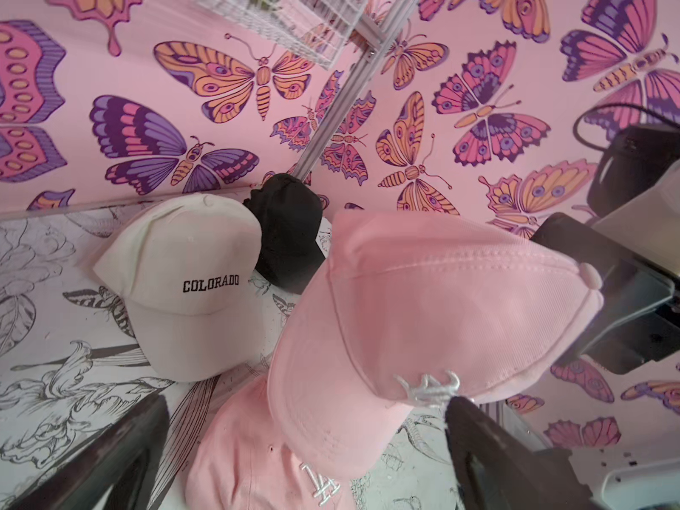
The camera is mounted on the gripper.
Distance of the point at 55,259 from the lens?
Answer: Its depth is about 31.6cm.
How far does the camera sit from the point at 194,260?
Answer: About 34.3cm from the camera.
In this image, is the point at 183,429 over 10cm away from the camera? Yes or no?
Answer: yes
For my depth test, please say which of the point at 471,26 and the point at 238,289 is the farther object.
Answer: The point at 471,26.
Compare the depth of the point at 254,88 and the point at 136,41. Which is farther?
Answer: The more distant is the point at 254,88.
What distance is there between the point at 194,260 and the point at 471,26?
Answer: 71.1cm or so.
